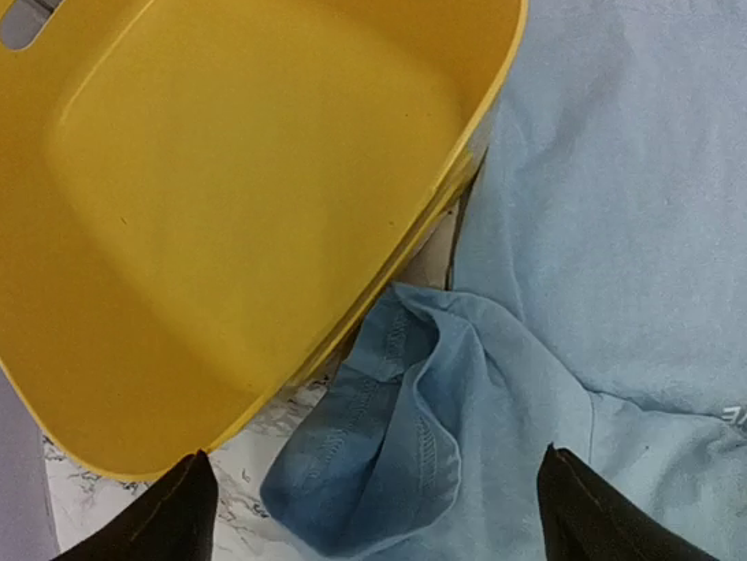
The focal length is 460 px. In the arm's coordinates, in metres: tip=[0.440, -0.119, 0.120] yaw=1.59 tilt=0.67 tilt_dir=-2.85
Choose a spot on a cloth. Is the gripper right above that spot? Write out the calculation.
Cloth: pixel (617, 327)
Where the gripper would land: (424, 418)
Gap right in the picture ≈ 0.088 m
Gap up in the picture ≈ 0.031 m
Picture right, in the arm's axes = (cos(yaw), sin(yaw)) = (cos(1.59), sin(1.59)) = (-0.019, 1.000)
Picture up, in the arm's axes = (-sin(yaw), cos(yaw)) = (-1.000, -0.019)
Move = gap right × picture right + gap up × picture up = 0.088 × (-0.019, 1.000) + 0.031 × (-1.000, -0.019) = (-0.033, 0.087) m
Target = tip + move = (0.440, -0.119) + (-0.033, 0.087) = (0.407, -0.032) m
Distance to move = √((-0.033)² + 0.087²) = 0.093 m
Lined up (within 0.02 m)? 0.093 ≥ 0.02, so no
